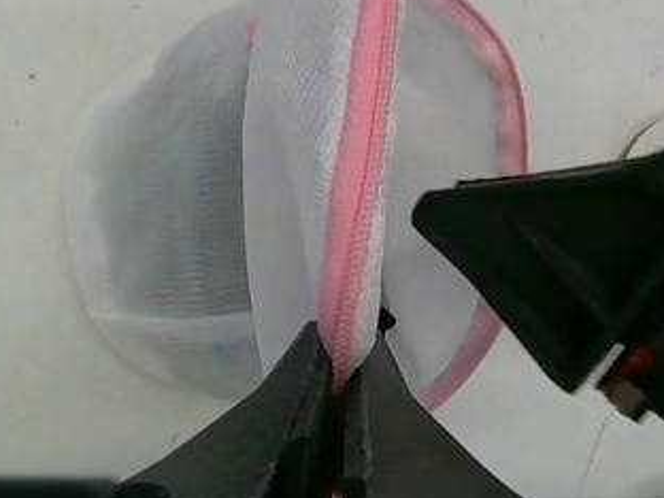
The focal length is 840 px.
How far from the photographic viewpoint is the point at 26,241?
1.225 ft

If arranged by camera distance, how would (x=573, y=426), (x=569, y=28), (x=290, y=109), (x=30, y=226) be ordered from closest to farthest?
(x=290, y=109) < (x=30, y=226) < (x=573, y=426) < (x=569, y=28)

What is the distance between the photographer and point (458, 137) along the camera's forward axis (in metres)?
0.352

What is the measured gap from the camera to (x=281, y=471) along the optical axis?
8.2 centimetres

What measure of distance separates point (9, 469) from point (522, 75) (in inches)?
15.61

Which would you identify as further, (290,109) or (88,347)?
(88,347)

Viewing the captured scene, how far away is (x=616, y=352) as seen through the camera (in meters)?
0.253

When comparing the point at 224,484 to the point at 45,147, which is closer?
the point at 224,484

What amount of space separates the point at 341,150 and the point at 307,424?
0.157ft

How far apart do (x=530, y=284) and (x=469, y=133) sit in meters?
0.124

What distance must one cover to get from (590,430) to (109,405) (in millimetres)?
336

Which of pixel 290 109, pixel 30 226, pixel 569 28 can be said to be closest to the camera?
pixel 290 109

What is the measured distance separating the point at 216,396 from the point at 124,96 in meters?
0.152

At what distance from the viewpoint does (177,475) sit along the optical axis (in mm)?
82

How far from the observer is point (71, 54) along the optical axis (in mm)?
393

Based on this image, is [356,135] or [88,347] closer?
[356,135]

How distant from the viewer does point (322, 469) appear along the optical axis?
8.4cm

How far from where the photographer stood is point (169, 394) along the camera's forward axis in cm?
40.2

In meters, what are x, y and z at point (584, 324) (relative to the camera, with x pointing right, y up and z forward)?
(0.073, -0.022, 0.236)

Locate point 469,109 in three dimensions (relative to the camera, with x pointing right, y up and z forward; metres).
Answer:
(0.059, 0.060, 0.356)

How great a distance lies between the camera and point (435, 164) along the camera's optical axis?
34.8 cm

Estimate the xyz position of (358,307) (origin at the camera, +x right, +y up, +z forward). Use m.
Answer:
(0.004, -0.009, 0.127)

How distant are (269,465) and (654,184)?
160mm
